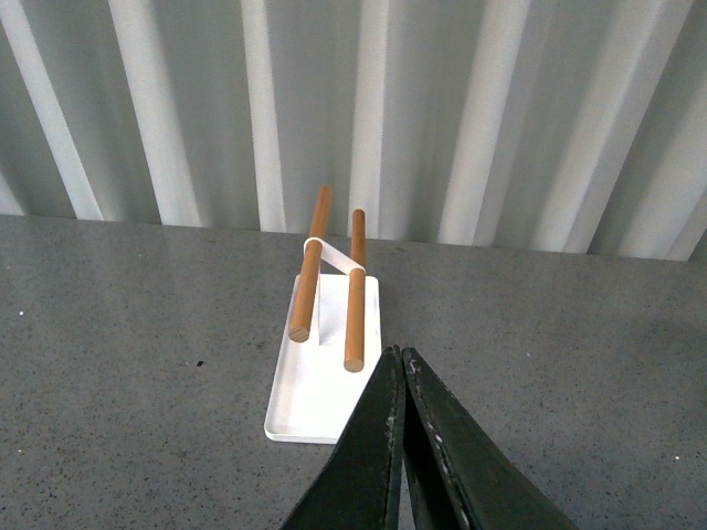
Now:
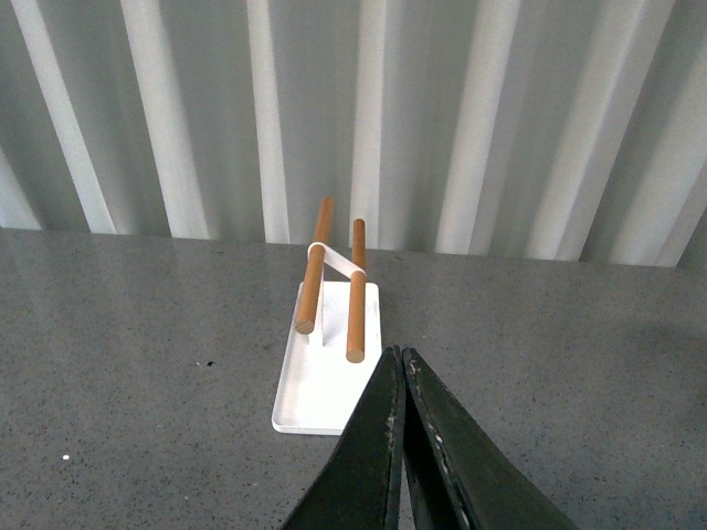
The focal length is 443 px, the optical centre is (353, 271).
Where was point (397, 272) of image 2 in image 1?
[398, 264]
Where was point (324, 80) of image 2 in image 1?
[322, 58]
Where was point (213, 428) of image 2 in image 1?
[202, 436]
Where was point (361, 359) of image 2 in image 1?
[360, 368]
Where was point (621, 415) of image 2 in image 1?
[633, 423]
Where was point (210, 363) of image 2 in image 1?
[200, 363]
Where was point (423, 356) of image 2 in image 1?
[424, 356]
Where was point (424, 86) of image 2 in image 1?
[430, 67]
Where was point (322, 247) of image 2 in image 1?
[318, 243]
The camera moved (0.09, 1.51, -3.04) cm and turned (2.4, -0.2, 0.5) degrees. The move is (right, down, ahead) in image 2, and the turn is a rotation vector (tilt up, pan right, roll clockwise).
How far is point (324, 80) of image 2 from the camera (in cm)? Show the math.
Match in image 1: (322, 58)
Lens distortion: small
With the camera's turn undone = (322, 58) rotated by (-2.4, 0.2, -0.5) degrees = (322, 81)
Shift in x = 322 - 324 = -2 px, too small to triangulate
Depth ≈ 61.0 cm
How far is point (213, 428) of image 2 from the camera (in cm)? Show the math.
Match in image 1: (202, 436)
Lens distortion: small
With the camera's turn undone = (202, 436) rotated by (-2.4, 0.2, -0.5) degrees = (203, 459)
Shift in y = 459 - 428 = 31 px
Pixels from centre = 459 - 271 = 188 px
Depth = (focal length × move down - pixels from centre × move ahead) / shift = (443 × 1.51 - 188 × (-3.04)) / 31 = (668.93 - (-571.52)) / 31 = 1240.45 / 31 = 40.0 cm
